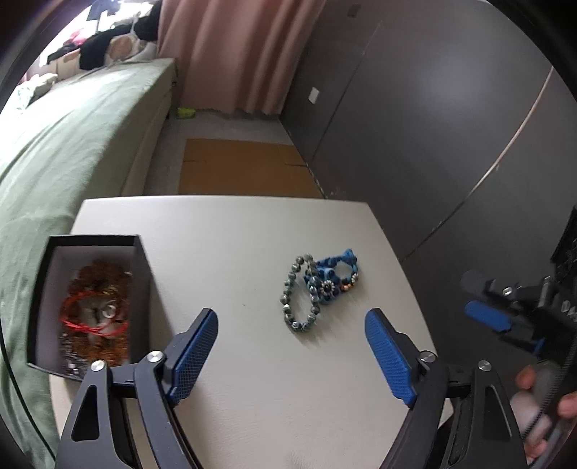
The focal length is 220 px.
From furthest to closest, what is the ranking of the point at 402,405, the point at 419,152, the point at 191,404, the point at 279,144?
1. the point at 279,144
2. the point at 419,152
3. the point at 402,405
4. the point at 191,404

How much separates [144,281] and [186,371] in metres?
0.118

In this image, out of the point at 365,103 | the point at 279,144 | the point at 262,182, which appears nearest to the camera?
the point at 365,103

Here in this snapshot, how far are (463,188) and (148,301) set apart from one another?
0.667 meters

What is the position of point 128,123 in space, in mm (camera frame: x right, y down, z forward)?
(-401, -317, 376)

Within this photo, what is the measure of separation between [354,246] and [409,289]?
0.325 ft

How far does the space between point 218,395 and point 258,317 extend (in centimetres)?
8.0

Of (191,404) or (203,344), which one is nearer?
(203,344)

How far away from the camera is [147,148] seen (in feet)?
2.057

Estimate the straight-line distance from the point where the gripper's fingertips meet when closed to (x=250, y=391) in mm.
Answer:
90

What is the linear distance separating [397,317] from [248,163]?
100.4 centimetres

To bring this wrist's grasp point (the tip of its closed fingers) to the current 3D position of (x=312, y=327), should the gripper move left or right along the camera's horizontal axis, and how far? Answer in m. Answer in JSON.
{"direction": "right", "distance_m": 0.022}

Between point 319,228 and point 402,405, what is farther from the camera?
point 319,228

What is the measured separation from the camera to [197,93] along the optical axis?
3.490 ft

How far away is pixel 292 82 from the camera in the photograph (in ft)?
3.950

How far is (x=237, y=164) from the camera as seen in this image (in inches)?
39.46

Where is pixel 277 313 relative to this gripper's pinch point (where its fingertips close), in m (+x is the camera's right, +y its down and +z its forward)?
(-0.012, 0.024, 0.073)

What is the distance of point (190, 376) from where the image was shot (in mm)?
71

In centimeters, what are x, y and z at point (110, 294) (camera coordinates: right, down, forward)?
(-15.7, 3.8, 14.6)

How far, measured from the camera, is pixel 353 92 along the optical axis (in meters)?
0.741

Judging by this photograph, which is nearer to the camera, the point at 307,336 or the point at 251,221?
the point at 307,336

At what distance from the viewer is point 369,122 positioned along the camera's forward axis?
0.706 m

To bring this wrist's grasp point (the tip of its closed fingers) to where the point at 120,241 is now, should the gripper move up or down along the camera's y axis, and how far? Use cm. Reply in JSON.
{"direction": "up", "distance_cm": 4.2}

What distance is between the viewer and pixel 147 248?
194 mm

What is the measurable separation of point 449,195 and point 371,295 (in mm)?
451

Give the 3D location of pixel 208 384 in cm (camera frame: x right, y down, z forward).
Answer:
(-6.5, 10.8, 14.7)

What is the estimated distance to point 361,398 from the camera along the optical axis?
173mm
